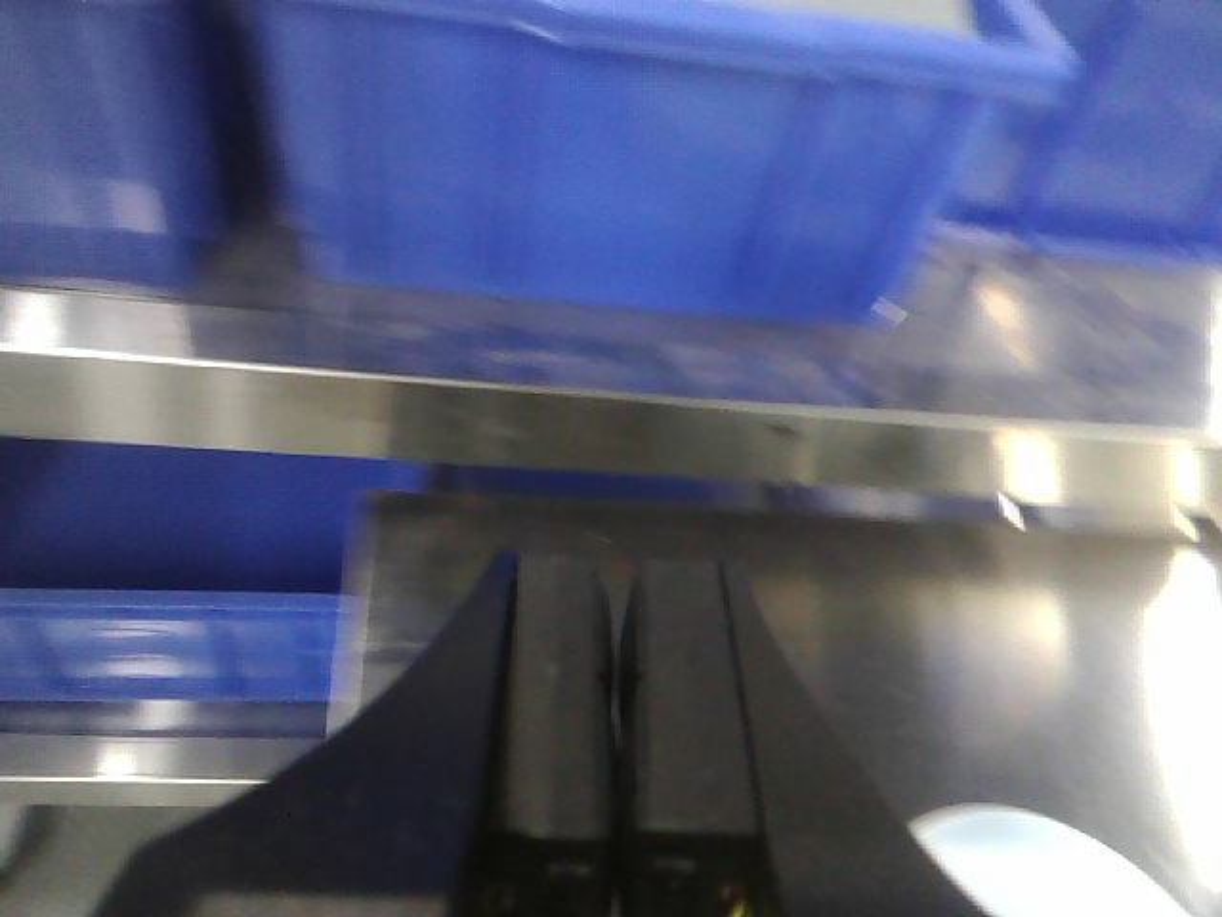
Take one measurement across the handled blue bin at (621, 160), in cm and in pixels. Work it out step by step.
Physical size: about 30.4 cm
Edge pixels: (281, 160), (961, 160)
Size in pixels = 961 - 281 = 680 px
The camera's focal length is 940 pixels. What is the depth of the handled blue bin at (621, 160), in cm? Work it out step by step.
Depth = focal length * physical size / size in pixels = 940 * 30.4 / 680 = 42.0 cm
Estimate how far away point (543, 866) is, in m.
0.08
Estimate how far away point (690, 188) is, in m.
0.43
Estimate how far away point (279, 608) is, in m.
0.71
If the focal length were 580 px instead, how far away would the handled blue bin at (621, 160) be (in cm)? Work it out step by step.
Depth = focal length * physical size / size in pixels = 580 * 30.4 / 680 = 25.9 cm
